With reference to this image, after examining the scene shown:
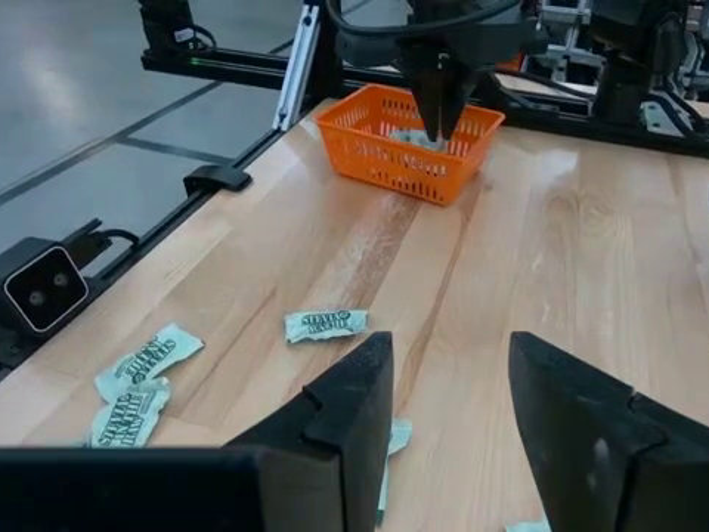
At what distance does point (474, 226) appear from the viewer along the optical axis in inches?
16.01

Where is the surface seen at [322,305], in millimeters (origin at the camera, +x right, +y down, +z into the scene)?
(-21, 28, 340)

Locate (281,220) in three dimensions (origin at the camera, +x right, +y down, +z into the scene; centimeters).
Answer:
(-6.1, -3.9, 42.0)

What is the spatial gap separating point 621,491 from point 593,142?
555 mm

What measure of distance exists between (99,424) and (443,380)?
7.57 inches

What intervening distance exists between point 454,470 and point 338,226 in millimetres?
227

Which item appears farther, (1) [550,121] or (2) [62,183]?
(2) [62,183]

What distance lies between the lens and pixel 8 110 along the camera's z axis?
102.90 inches

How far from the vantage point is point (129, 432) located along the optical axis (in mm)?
267

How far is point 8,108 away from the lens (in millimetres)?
2630

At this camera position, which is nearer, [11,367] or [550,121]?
[11,367]

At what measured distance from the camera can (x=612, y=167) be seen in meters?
0.482

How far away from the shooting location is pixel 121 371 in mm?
298

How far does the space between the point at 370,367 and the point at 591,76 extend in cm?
227.5

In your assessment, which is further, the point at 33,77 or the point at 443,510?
the point at 33,77

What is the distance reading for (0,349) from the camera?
1.038 ft

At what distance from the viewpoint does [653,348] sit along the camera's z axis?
0.299m
